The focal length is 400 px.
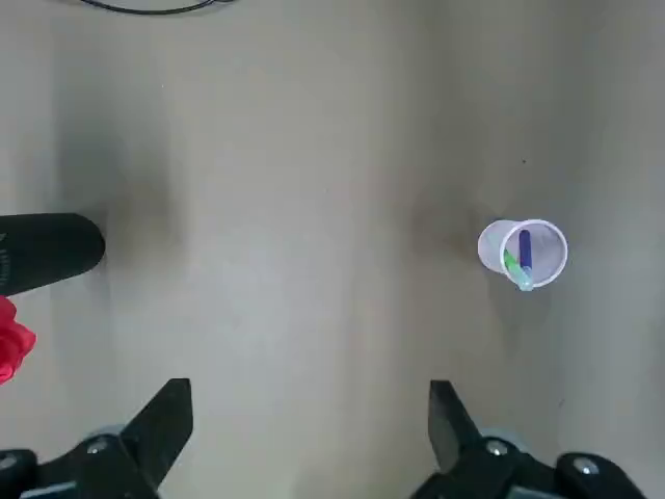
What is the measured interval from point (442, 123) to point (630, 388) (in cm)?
52.9

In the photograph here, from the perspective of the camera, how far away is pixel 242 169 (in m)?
0.607

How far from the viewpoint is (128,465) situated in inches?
3.44

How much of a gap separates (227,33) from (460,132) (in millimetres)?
372

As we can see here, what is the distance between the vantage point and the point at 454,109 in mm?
597

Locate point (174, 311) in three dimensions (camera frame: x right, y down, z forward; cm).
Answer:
(-25.3, 8.9, 63.5)

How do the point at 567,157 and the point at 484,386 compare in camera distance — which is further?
the point at 484,386

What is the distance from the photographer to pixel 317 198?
613 mm

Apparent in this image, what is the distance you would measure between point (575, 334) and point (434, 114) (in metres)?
0.414

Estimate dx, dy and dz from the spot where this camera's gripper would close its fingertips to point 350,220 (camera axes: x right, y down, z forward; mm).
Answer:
(33, -103, 462)

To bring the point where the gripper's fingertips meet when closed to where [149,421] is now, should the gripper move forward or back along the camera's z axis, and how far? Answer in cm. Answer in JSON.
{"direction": "back", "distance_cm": 4.4}

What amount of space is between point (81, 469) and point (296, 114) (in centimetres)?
56.9

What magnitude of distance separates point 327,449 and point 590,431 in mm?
437

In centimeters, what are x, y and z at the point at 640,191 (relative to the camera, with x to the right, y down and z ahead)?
(47.0, -9.7, 61.3)

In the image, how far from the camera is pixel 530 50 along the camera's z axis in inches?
23.06

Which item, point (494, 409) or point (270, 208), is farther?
point (494, 409)

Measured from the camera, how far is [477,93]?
59.4cm

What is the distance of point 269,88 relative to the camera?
0.592 m

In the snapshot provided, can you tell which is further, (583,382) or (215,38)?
(583,382)

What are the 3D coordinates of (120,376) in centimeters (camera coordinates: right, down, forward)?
(-34.7, 19.7, 64.9)

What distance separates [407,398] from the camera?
25.80 inches

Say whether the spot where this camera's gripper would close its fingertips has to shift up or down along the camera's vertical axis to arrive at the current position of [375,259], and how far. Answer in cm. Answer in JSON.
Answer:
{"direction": "up", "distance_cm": 4.4}

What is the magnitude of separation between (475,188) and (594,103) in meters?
0.215

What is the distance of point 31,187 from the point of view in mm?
609

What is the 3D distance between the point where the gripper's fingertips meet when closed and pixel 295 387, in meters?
0.525
